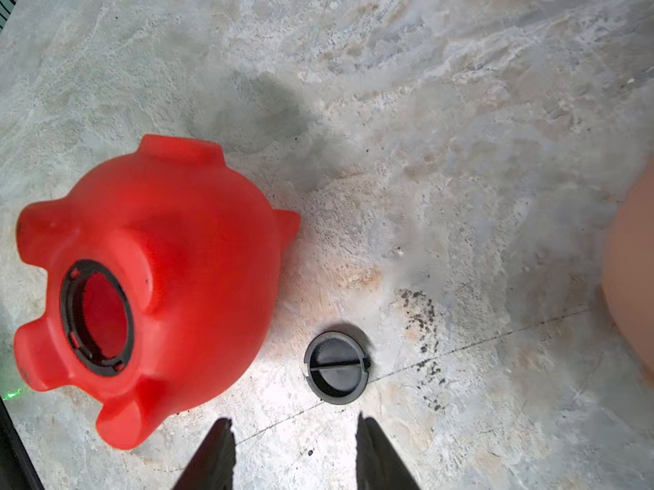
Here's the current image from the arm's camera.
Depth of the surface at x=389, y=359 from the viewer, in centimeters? 18.6
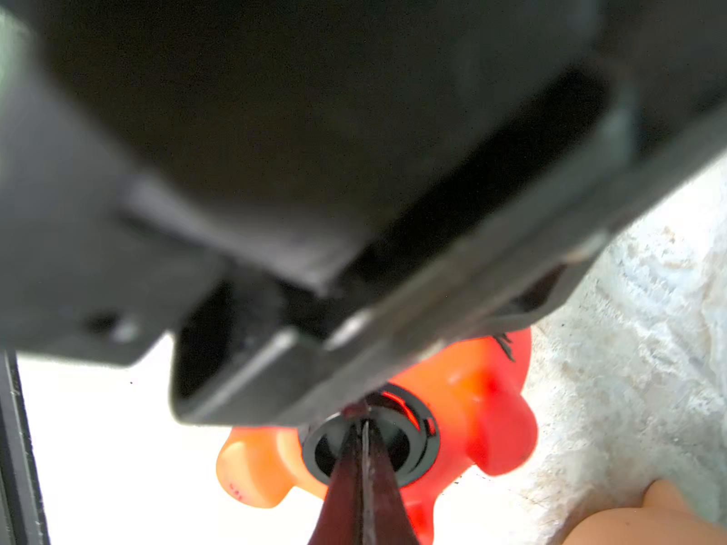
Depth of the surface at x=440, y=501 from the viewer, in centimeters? 21.2
